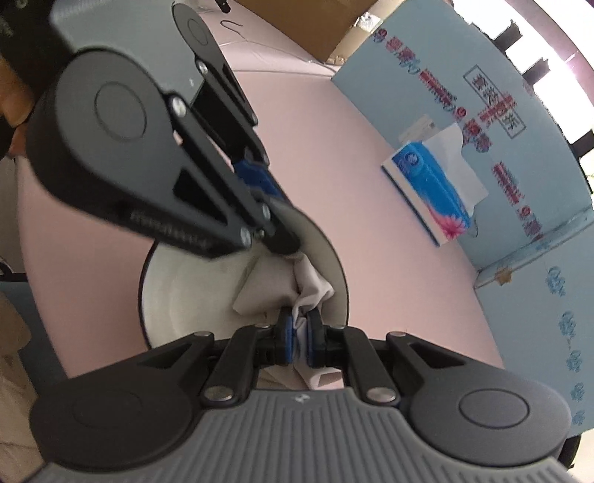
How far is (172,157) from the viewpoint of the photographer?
70 millimetres

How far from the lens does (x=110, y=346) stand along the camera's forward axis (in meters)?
0.125

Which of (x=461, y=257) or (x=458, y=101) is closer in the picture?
(x=458, y=101)

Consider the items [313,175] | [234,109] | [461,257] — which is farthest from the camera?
[461,257]

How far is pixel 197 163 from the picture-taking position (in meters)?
0.088

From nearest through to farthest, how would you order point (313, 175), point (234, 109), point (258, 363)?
1. point (258, 363)
2. point (234, 109)
3. point (313, 175)

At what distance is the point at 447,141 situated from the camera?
0.362m

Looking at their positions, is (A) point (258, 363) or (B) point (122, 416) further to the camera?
(A) point (258, 363)

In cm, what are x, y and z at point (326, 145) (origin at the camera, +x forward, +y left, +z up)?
(34.1, -3.8, 12.4)

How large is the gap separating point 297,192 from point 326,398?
0.231m

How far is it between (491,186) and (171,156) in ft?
1.576

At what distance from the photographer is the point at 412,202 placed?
1.248ft

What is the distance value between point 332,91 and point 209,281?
439mm

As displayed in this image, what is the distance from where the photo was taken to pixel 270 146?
0.917 feet

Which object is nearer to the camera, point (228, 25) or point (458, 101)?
point (458, 101)

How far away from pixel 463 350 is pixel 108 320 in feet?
1.311

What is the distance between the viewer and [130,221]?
65 mm

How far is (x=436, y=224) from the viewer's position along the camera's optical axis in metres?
0.368

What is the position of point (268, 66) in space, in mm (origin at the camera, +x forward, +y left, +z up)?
(372, 46, 275)

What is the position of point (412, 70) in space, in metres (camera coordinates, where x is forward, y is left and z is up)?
(0.379, -0.196, 0.295)

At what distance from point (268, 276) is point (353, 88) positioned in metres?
0.455

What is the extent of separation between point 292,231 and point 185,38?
0.379 ft

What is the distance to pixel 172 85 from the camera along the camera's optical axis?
0.077 m
